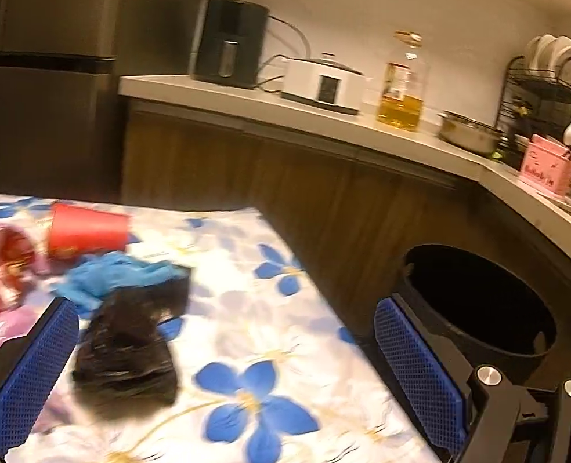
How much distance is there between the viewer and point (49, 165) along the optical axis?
2.571 ft

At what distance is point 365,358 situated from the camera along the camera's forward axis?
0.36 meters

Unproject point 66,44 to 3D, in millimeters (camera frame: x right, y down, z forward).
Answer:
(-509, -445, 651)

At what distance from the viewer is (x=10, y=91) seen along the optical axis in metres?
0.70

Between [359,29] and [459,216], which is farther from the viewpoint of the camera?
[359,29]

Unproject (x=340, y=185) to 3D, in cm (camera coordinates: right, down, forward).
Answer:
(14.2, -11.6, 90.3)

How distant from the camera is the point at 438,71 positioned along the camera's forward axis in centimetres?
125.2

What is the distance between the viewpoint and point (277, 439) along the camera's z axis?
0.23 metres

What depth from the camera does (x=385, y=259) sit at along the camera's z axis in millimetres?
982

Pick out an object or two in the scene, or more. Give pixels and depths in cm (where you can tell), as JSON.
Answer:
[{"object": "blue-flowered cloth", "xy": [258, 462], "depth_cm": 20.9}, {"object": "bin", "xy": [479, 299], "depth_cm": 46.4}, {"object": "blue glove", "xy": [113, 279]}]

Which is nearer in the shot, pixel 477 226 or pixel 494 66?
pixel 477 226

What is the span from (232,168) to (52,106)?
50.0 centimetres

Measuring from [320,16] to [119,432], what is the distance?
4.620 ft

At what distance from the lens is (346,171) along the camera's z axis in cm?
88.9

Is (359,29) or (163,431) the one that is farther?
(359,29)

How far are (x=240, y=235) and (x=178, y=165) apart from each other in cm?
49.5

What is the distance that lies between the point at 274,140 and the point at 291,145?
45mm

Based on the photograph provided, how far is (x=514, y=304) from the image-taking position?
1.377 feet
